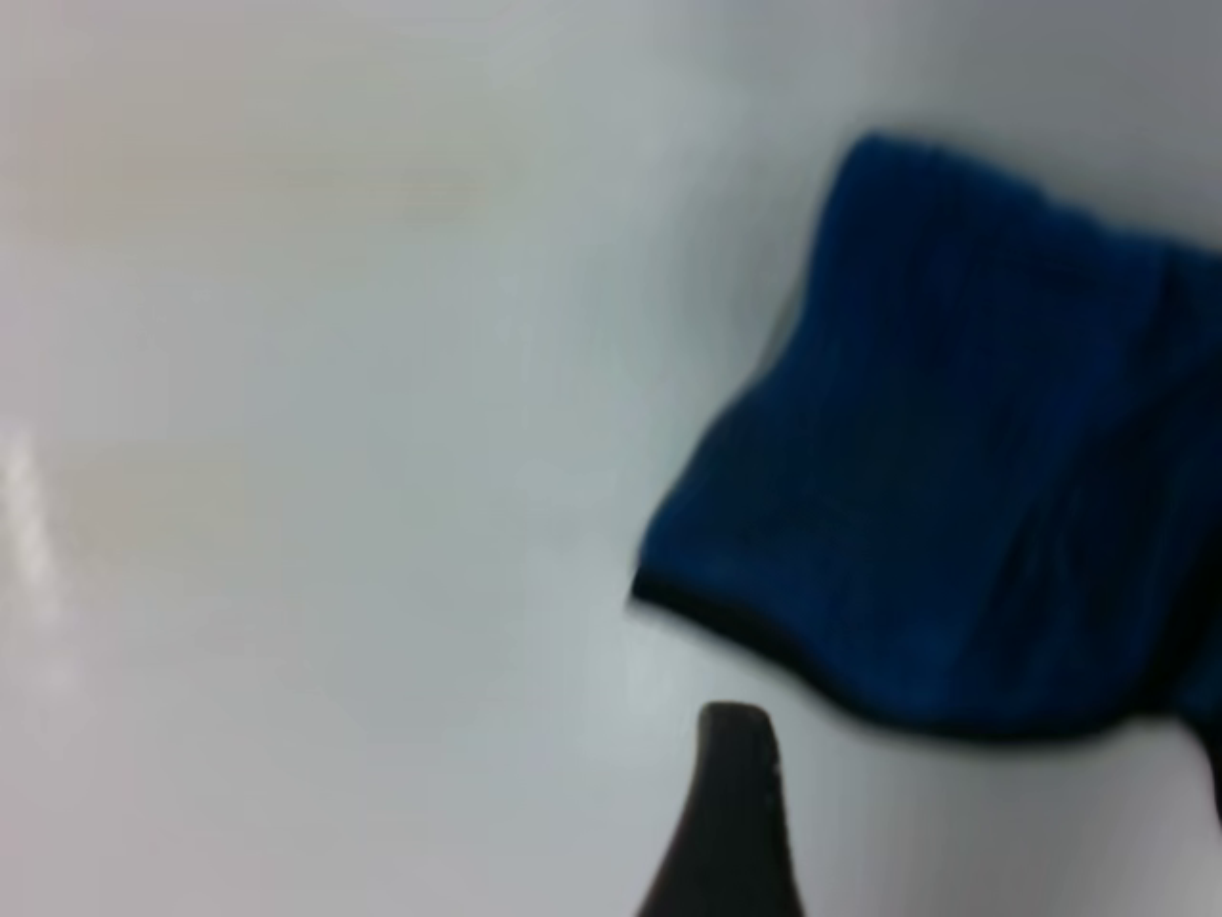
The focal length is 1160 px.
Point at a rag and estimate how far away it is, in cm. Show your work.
Position in the image: (955, 497)
Opposite edges: (899, 727), (1093, 220)
Apparent size = √((1093 - 899)² + (727 - 220)²) = 543 px
Physical size ≈ 10.7 cm
Distance from the camera = focal length · physical size / apparent size = 1160 · 10.7 / 543 = 22.9 cm
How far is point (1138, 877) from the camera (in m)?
0.262
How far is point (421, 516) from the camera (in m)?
0.236
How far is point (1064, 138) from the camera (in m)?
0.195
